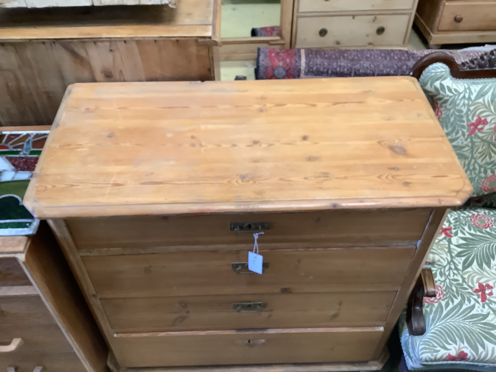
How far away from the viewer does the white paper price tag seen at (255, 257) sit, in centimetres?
approximately 143.0 cm
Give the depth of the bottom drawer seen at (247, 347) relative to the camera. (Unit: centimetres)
approximately 176.8 cm
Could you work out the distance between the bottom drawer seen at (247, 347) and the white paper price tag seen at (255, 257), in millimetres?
approximately 460 mm
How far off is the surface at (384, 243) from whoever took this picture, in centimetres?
approximately 144.2 cm
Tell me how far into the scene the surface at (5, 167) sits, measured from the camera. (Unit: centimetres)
approximately 153.7 cm
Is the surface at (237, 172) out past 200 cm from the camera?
no
